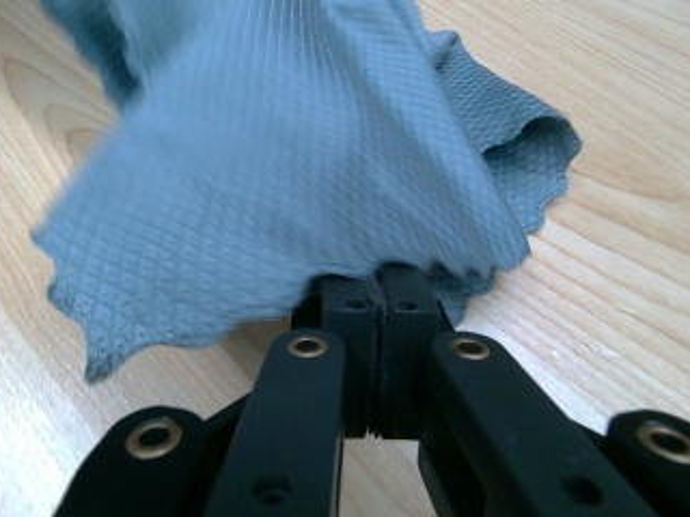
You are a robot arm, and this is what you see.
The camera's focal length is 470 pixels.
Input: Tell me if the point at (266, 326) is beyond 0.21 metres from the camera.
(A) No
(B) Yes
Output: (A)
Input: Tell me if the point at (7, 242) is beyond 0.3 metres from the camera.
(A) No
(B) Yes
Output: (A)
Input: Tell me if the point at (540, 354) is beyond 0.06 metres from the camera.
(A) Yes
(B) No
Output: (A)
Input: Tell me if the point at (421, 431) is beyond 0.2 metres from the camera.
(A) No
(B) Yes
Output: (A)
